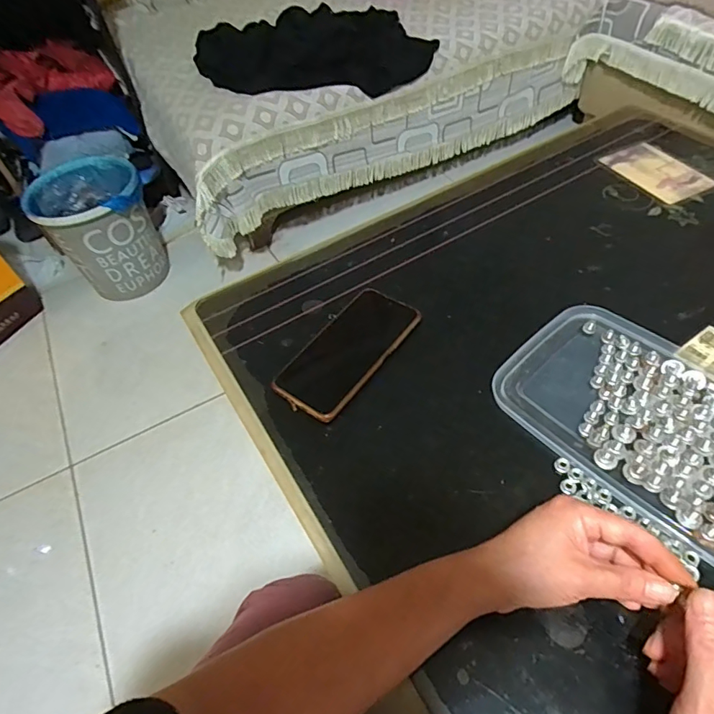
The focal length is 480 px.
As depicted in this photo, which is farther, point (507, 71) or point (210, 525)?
point (507, 71)

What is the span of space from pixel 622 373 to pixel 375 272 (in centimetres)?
28.1

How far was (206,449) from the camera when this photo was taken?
0.893 meters

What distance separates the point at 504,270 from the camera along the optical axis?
1.802 feet

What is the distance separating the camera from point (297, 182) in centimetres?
107.8

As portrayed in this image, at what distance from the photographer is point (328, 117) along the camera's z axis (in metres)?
1.028

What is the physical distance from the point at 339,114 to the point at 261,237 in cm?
34.3

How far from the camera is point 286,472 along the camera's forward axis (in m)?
0.425

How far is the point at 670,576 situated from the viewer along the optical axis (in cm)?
28.8

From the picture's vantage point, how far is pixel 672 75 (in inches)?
42.60

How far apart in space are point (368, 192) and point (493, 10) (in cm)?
52.0

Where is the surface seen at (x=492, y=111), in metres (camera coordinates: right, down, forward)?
(0.351, -0.634, 1.245)

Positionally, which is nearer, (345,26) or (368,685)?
(368,685)

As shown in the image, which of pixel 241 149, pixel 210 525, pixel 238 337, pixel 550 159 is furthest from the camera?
pixel 241 149

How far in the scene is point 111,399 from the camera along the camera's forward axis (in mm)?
944

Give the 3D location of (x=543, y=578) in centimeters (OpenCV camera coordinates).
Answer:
(11.2, 13.3, 28.9)

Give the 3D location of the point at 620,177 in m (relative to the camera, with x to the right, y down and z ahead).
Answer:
(0.346, -0.236, 0.633)

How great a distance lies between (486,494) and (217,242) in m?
0.836

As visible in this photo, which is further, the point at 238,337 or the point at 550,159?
the point at 550,159

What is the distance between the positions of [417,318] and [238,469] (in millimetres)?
518

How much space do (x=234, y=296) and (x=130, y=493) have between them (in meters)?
0.496

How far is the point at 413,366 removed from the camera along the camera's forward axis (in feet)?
1.560

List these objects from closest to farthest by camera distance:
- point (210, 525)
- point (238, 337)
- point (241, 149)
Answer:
point (238, 337) < point (210, 525) < point (241, 149)
